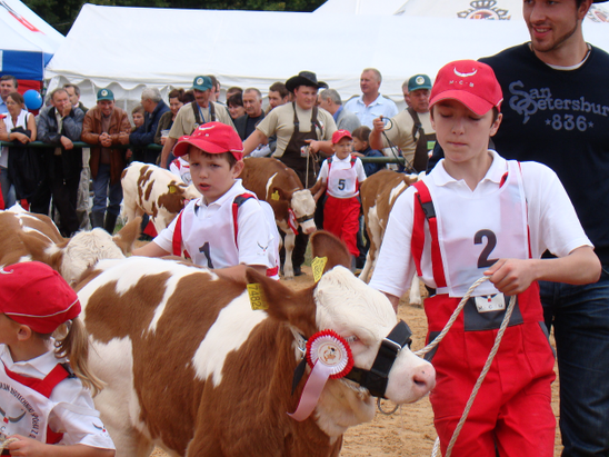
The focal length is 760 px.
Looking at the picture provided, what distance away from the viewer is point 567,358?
2978mm

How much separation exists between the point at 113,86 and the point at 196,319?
14.7 metres

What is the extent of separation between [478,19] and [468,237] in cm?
1451

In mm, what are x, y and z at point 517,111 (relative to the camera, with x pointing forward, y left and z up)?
(2933, -827, 453)

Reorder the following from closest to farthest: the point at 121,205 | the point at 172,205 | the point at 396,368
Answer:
1. the point at 396,368
2. the point at 172,205
3. the point at 121,205

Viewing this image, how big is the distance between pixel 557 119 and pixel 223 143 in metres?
1.62

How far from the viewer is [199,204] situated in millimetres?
3972

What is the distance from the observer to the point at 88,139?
1335cm

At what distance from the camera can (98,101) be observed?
13.7 meters

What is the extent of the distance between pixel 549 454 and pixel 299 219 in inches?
314

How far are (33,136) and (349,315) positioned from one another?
12524 mm

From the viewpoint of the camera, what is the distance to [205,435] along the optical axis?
2.82 metres

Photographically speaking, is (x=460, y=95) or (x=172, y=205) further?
(x=172, y=205)

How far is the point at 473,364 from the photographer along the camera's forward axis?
2464mm

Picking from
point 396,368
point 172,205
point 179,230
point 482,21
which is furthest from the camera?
point 482,21

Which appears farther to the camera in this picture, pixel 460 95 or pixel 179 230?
pixel 179 230

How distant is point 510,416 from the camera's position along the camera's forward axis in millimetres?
2466

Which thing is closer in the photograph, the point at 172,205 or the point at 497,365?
the point at 497,365

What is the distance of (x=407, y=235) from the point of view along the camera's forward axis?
8.41 feet

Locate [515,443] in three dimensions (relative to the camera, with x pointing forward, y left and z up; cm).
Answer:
(245, -67, -69)

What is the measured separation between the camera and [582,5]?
289cm

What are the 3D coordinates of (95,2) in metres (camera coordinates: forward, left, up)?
(36.51, 9.99, 10.77)

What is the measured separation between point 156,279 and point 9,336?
1.05m
